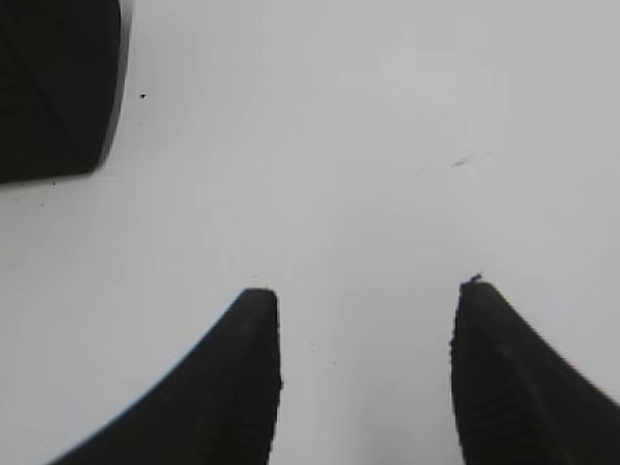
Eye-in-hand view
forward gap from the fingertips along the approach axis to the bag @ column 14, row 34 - 195 mm
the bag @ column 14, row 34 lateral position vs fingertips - left 145 mm
